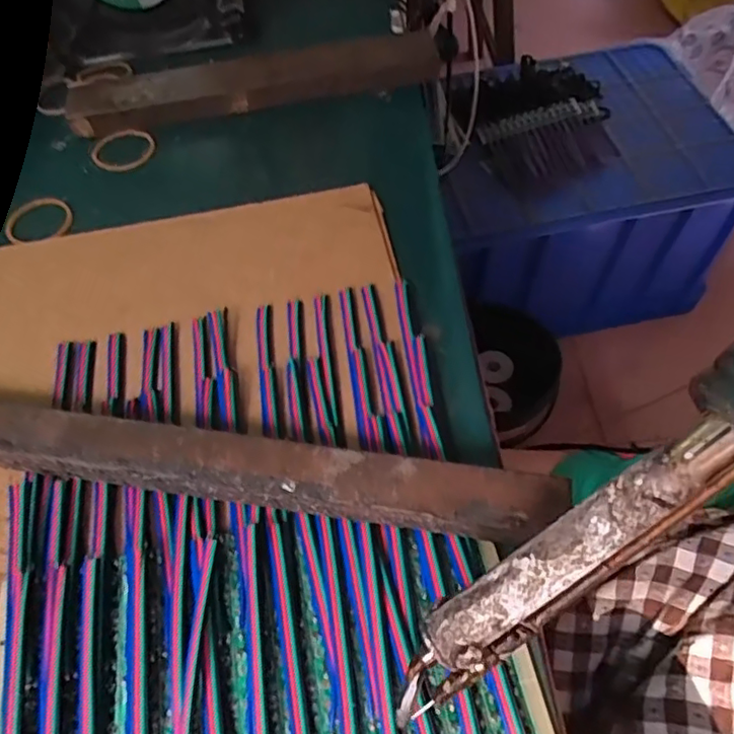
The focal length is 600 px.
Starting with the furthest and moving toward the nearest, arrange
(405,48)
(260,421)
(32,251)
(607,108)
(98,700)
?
(607,108), (405,48), (32,251), (260,421), (98,700)

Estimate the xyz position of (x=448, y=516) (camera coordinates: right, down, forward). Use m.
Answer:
(0.026, 0.047, 0.190)

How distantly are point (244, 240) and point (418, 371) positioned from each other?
0.108 meters

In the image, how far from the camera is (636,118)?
1.008 m

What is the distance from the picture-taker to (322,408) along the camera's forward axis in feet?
0.764

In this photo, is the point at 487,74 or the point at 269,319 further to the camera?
the point at 487,74

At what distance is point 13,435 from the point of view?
214 mm

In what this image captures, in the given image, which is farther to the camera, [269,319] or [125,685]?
[269,319]

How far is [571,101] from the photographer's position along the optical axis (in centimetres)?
98.8

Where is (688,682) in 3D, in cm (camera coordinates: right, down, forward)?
(14.1, 13.8, 26.4)

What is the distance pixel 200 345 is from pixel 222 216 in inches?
2.99

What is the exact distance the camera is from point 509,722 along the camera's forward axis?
0.176 meters

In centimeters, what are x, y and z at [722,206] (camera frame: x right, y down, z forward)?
(54.4, -24.6, 92.4)

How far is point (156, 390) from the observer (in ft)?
0.793

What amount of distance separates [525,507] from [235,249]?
0.572 feet

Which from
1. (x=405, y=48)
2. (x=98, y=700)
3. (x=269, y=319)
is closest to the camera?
(x=98, y=700)

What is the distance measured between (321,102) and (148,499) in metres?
0.236

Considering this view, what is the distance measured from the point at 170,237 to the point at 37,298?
0.212 ft

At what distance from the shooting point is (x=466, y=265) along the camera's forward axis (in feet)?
3.000

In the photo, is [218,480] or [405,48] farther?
[405,48]

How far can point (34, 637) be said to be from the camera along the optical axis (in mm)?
193

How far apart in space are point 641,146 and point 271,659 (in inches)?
39.36

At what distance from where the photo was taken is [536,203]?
924 millimetres
